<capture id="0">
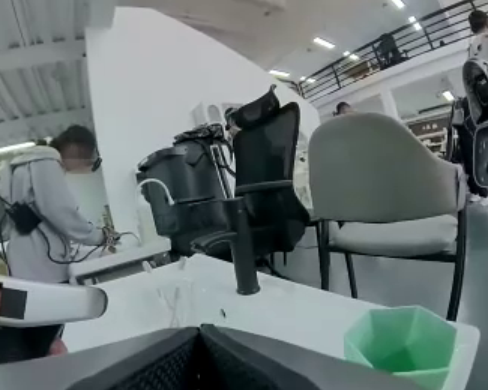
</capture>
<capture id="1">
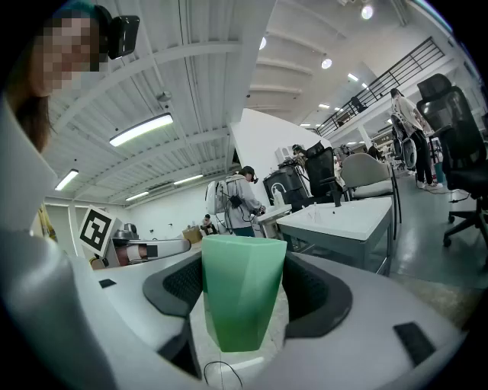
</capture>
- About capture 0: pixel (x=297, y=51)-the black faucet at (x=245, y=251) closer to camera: the black faucet at (x=245, y=251)
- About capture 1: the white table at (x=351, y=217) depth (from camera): 1.5 feet
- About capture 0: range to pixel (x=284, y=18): 18.5 feet
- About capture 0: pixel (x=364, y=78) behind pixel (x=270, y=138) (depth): 11.7 feet
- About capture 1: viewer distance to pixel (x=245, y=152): 7.0 feet
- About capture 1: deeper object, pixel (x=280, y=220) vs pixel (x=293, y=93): pixel (x=293, y=93)
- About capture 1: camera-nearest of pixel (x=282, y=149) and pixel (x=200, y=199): pixel (x=282, y=149)
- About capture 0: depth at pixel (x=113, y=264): 2.8 feet
